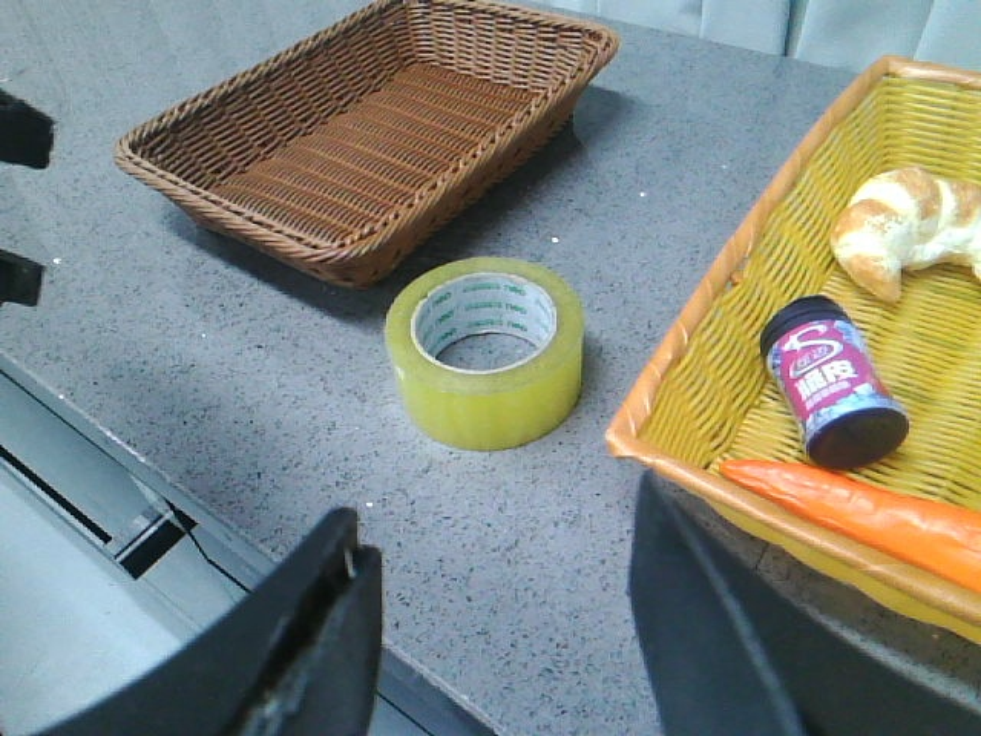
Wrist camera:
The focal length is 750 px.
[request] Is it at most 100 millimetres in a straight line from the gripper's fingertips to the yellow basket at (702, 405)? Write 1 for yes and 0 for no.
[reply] 0
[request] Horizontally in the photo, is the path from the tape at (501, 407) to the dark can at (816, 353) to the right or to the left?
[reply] right
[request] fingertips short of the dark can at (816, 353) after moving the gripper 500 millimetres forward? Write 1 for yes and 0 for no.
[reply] 0
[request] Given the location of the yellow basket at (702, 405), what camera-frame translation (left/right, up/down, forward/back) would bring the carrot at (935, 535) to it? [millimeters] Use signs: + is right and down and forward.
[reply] -77, -49, 64
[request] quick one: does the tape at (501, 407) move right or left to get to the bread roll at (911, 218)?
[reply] right
